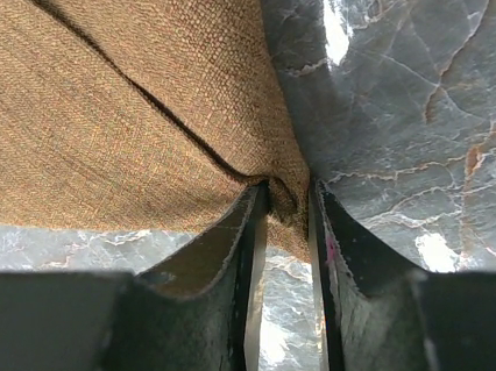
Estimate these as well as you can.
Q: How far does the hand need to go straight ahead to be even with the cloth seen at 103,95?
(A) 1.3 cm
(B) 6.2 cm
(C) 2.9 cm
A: (C) 2.9 cm
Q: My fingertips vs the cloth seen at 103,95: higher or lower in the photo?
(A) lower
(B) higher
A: (A) lower
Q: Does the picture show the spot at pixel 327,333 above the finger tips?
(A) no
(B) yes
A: (A) no
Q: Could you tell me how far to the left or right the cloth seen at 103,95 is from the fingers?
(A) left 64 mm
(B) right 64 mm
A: (A) left 64 mm
